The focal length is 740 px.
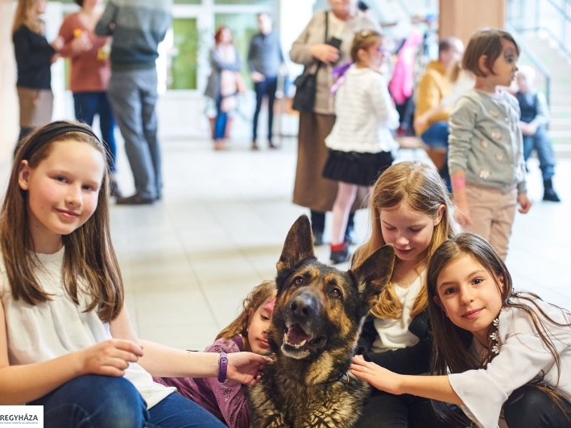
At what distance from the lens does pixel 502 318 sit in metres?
2.18

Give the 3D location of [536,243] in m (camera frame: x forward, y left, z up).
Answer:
(5.83, -1.99, -0.23)

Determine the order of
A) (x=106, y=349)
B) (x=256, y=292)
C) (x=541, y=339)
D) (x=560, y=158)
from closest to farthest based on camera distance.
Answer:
(x=106, y=349)
(x=541, y=339)
(x=256, y=292)
(x=560, y=158)

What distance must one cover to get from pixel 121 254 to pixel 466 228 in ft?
8.77

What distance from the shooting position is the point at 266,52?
13203 mm

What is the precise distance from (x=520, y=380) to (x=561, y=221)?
4.99m

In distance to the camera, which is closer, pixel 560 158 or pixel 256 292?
pixel 256 292

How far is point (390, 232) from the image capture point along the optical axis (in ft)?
8.31

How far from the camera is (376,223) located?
2.66 m

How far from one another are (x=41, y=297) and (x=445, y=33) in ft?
18.7

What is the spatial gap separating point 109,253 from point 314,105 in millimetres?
3493

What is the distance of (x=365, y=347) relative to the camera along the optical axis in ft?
8.20

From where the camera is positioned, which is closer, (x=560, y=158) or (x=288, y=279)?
(x=288, y=279)

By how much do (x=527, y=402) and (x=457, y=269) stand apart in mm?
431

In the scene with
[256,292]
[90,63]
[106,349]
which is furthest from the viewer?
[90,63]

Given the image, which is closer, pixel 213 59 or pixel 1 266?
pixel 1 266

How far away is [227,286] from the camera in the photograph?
15.1 feet

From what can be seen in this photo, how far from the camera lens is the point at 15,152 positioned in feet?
6.76

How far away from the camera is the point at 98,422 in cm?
175

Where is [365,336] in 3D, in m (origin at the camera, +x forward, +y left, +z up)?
(2.56, -0.28, -0.43)

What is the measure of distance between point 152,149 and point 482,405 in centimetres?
596

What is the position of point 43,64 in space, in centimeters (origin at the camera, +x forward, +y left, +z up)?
(686, 225, 139)

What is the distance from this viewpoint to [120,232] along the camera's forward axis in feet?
20.1
